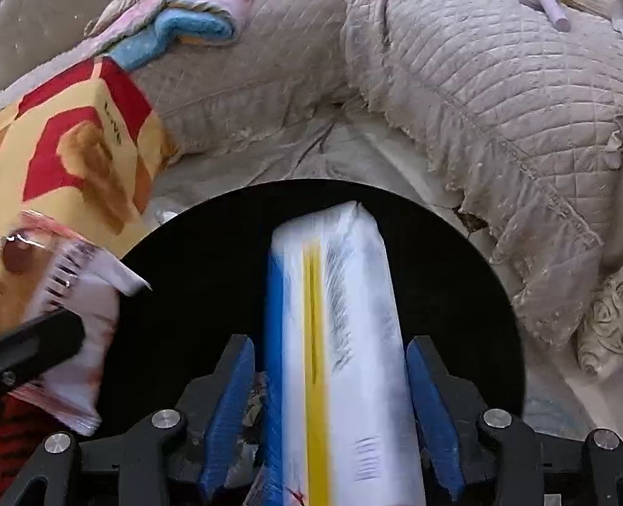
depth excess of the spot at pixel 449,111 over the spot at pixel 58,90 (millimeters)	283
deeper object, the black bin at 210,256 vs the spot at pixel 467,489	black bin at 210,256
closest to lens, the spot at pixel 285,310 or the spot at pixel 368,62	spot at pixel 285,310
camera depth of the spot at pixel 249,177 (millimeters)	1012
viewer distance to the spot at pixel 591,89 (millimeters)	389
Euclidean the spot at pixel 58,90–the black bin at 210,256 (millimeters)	405
